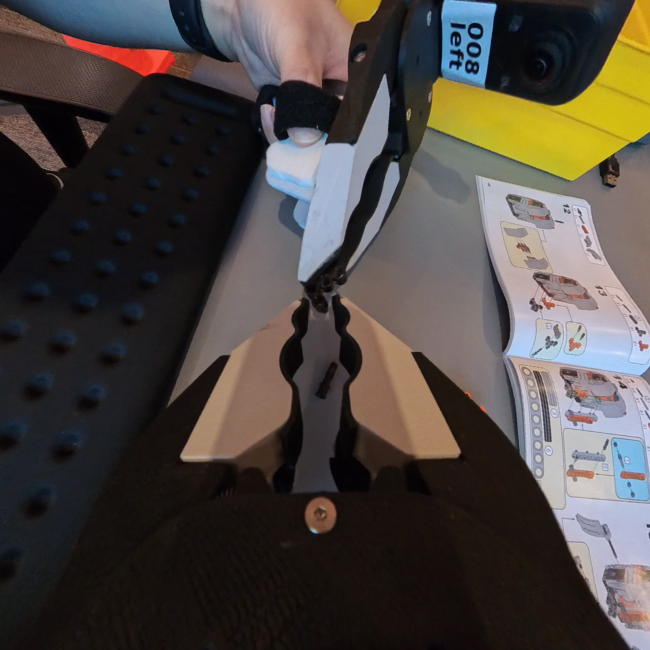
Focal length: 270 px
Compute the depth of the point at <317, 68> in camera coordinates. In cm, please. Format: JSON
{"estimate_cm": 14.7}

Compute the depth of the point at <2, 129> in camera coordinates. In cm, please. Format: JSON
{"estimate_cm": 94.5}

Compute the depth of the point at <2, 323> in camera coordinates. In cm, please. Format: JSON
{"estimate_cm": 13.4}

Compute the depth of the point at <325, 129> in camera coordinates. In cm, please. Format: JSON
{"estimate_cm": 13.8}

Compute the depth of the point at <469, 418> in camera coordinates. In cm, please. Format: JSON
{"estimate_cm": 7.3}

Compute the depth of the point at <433, 301> in camera coordinates. In cm, please. Format: JSON
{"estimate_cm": 21.1}

distance from the point at <325, 129> to the point at <2, 129>? In cm, please. Format: JSON
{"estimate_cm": 149.6}

